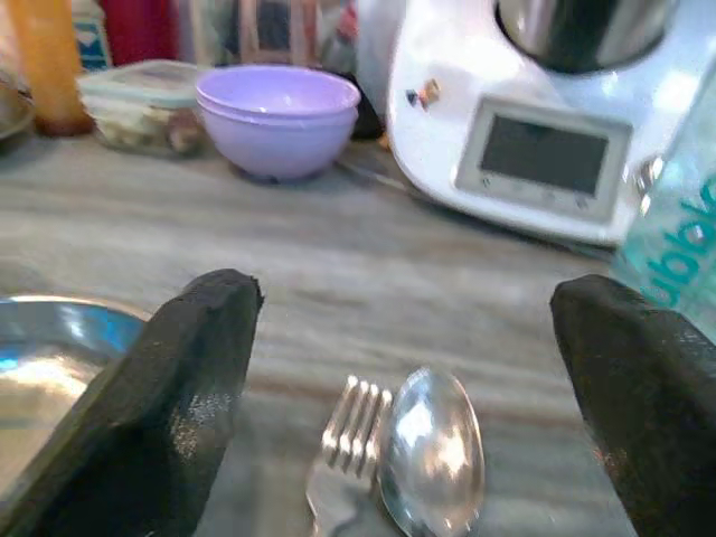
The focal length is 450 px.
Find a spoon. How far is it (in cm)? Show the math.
Pixel: (431, 472)
Edge pixels: (382, 452), (482, 452)
Size in the image = 482 - 382 = 100 px
Physical size ≈ 4.4 cm
Distance from the camera = focal length × physical size / size in the image = 450 × 4.4 / 100 = 19.8 cm
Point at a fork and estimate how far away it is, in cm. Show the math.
Pixel: (341, 476)
Edge pixels: (321, 452), (374, 469)
Size in the image = √((374 - 321)² + (469 - 452)²) = 56 px
Physical size ≈ 2.2 cm
Distance from the camera = focal length × physical size / size in the image = 450 × 2.2 / 56 = 17.7 cm
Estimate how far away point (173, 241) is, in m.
0.307
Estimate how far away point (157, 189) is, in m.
0.371
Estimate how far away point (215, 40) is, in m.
0.594
